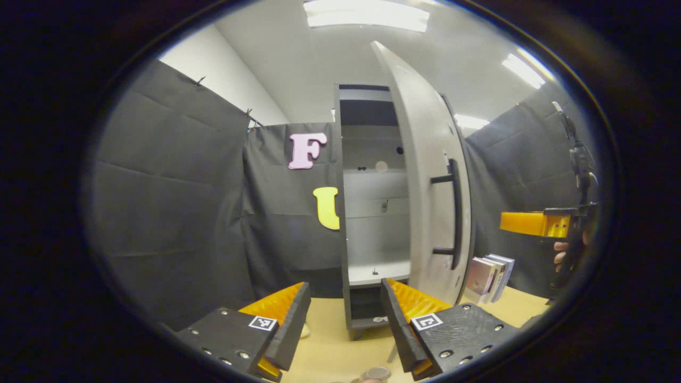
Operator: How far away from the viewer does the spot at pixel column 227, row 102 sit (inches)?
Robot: Around 35.2 inches.
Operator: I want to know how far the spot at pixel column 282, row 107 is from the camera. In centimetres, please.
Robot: Depth: 262.3 centimetres.
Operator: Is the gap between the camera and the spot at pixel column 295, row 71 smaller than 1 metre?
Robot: no
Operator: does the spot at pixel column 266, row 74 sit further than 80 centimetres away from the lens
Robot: yes
